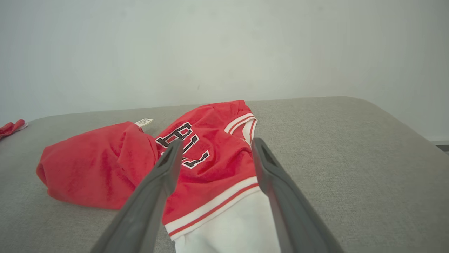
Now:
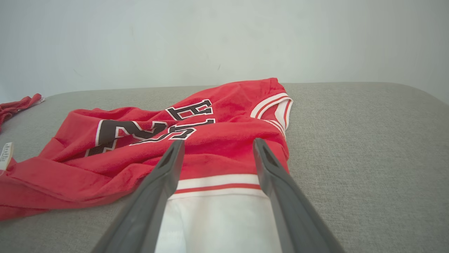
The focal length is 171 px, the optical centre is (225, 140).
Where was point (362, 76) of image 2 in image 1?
[323, 90]
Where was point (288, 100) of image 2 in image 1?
[253, 119]
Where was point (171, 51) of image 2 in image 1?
[151, 74]
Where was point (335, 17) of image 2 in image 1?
[294, 42]
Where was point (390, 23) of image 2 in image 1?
[340, 46]
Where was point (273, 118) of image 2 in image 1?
[241, 135]
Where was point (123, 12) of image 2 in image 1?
[104, 41]
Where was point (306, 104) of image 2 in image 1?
[268, 121]
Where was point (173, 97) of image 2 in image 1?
[154, 118]
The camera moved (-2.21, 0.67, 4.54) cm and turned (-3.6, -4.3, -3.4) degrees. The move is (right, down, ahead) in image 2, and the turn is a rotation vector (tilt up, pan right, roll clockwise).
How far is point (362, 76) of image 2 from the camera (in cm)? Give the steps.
Same point in image 1: (323, 90)
Lens distortion: too large to triangulate
Depth: about 48.6 cm
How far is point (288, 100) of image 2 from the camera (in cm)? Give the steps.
Same point in image 1: (253, 119)
Lens distortion: small
With the camera's turn undone = (253, 119) rotated by (3.6, 4.3, 3.4) degrees = (268, 110)
Disparity in x = 268 - 288 = -20 px
Pixels from centre = 268 - 225 = 43 px
Depth = (focal length * move right - pixels from centre * move ahead) / disparity = (171 * (-2.21) - 43 * 4.54) / (-20) = (-377.91 - 195.22) / (-20) = -573.13 / (-20) = 28.7 cm
